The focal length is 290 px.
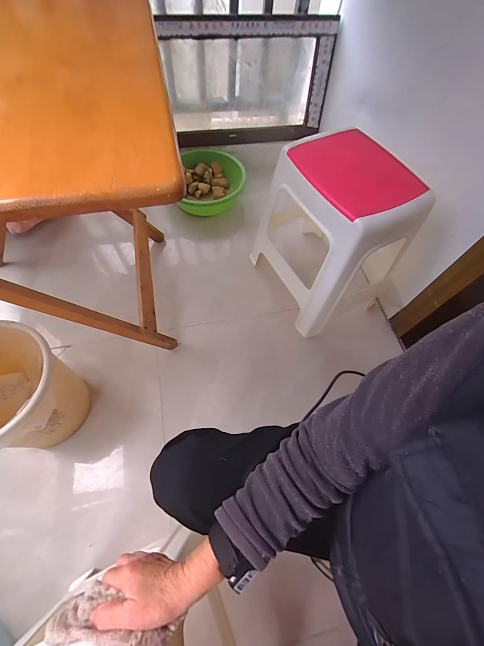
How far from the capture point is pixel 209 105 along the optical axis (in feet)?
3.668

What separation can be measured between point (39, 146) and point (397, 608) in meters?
0.466

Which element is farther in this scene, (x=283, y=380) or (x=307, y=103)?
(x=307, y=103)

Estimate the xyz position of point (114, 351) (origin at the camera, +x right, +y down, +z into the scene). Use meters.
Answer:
(-0.395, 0.087, 0.884)

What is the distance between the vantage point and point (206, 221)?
4.406ft

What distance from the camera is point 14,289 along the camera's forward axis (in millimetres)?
532

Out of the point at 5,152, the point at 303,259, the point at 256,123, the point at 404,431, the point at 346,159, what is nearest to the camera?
the point at 404,431

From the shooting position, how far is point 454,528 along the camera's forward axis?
0.448 ft

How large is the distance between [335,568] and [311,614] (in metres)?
0.384

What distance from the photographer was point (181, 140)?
113.6 centimetres

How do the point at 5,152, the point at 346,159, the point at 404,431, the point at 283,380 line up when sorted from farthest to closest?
the point at 283,380 > the point at 346,159 > the point at 5,152 > the point at 404,431

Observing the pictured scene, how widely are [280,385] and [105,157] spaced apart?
0.731 metres

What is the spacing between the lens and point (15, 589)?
1.997ft

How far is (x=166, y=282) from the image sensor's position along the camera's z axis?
0.974 m

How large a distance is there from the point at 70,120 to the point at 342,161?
62.2 centimetres

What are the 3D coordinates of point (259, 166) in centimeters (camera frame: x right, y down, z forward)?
(7.5, -68.4, 125.0)

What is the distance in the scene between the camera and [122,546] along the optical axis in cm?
66.3

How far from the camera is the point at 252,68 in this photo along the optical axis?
102.5cm

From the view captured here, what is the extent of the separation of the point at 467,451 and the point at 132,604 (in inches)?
14.20

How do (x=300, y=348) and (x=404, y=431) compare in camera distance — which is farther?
(x=300, y=348)

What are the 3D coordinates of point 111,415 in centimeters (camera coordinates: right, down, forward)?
(-35.8, 25.1, 78.3)

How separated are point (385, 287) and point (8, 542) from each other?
3.903ft

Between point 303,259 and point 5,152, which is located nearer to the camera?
point 5,152
